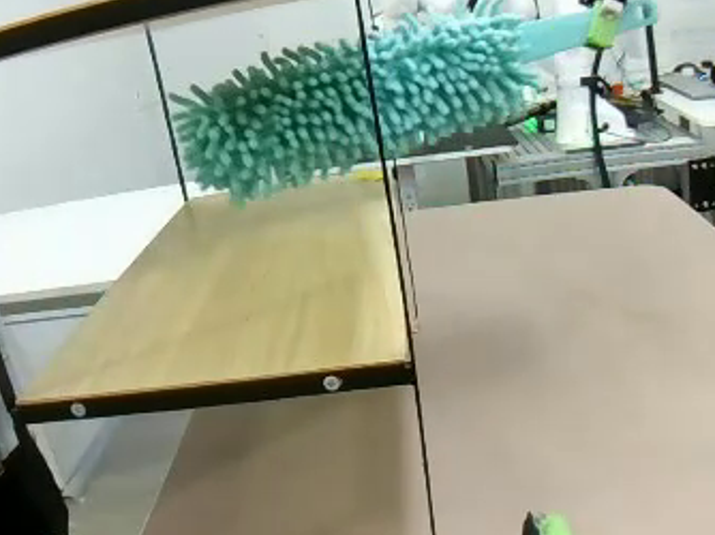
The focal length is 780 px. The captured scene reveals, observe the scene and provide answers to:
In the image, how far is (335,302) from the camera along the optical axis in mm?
423

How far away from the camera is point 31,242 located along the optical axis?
1.374m

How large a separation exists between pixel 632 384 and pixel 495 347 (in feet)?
0.459

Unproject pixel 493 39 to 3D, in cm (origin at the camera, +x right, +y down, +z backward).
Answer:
(10.9, -17.8, -58.7)

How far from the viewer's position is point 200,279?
49.9 cm

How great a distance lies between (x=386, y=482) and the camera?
1.745 ft

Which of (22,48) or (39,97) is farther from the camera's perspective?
(39,97)

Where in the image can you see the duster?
(354,101)

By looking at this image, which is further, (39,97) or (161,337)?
(39,97)

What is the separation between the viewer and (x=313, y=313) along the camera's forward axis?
0.414 metres

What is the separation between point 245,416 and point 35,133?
74.60 inches

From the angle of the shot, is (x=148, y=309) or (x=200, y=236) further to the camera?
(x=200, y=236)

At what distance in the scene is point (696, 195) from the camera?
200.7 cm

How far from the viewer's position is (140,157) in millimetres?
3064

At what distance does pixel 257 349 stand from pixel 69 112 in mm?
2354

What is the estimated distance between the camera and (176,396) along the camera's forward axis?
1.164 feet

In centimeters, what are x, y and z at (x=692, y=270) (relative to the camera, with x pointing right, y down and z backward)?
(37.0, -0.1, -80.5)

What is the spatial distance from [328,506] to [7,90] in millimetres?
1983
